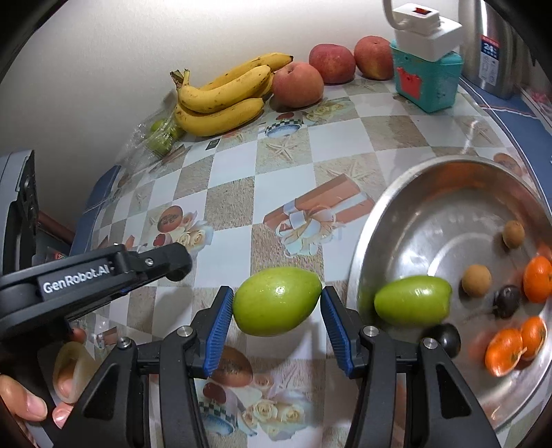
Left/right direction to push the steel bowl seen at (407, 207) to the green fruit seen at (278, 305): left.
the on-screen vertical direction for getting the steel bowl seen at (407, 207) to the green fruit seen at (278, 305) is down
